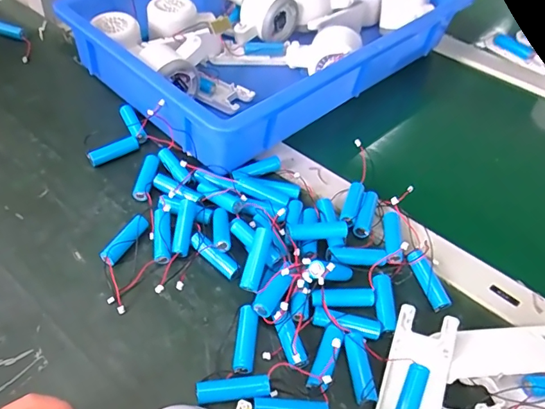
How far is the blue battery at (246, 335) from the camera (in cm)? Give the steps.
Edges: (249, 304), (242, 373)
True span ≈ 5.2 cm
Span in pixels = √((249 - 242)² + (373 - 304)²) = 69 px
Focal length ≈ 450 px
Distance from the camera = focal length · true span / span in pixels = 450 · 5.2 / 69 = 33.9 cm
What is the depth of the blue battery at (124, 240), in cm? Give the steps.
Edges: (144, 217), (104, 262)
True span ≈ 5.1 cm
Span in pixels = √((144 - 104)² + (262 - 217)²) = 60 px
Distance from the camera = focal length · true span / span in pixels = 450 · 5.1 / 60 = 38.2 cm
